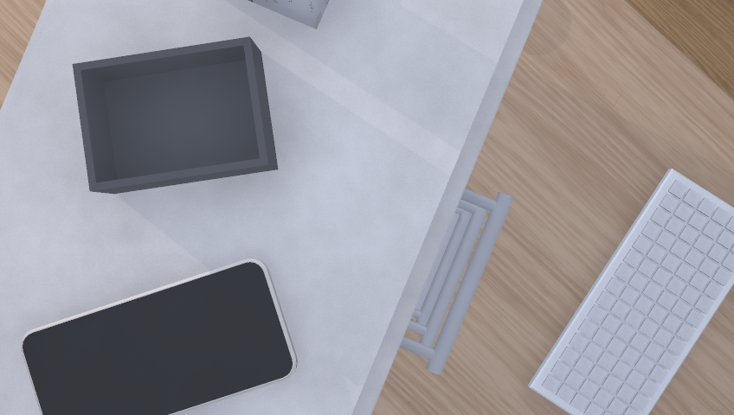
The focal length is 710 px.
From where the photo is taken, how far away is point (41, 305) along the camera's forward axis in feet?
1.371

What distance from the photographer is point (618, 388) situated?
0.806m

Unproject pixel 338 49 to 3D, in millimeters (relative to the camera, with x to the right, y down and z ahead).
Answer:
(-17, -93, 415)

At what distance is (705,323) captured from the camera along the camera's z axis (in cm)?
80.5

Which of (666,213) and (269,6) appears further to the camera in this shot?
(666,213)

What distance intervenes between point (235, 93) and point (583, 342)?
1.821ft

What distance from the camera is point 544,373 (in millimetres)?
809

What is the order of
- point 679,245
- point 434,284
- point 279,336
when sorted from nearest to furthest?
point 279,336, point 434,284, point 679,245

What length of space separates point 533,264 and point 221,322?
505 mm

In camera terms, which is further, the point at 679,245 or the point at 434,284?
the point at 679,245

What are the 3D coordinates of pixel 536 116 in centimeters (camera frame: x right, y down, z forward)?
(19.9, -10.7, 83.0)

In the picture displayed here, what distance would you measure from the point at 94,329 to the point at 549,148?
0.578 meters

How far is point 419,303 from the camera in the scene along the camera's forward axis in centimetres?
76.6

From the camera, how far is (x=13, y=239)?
1.375ft

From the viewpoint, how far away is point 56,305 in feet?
1.370

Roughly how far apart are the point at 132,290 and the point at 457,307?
0.668ft

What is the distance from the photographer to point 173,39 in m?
0.419
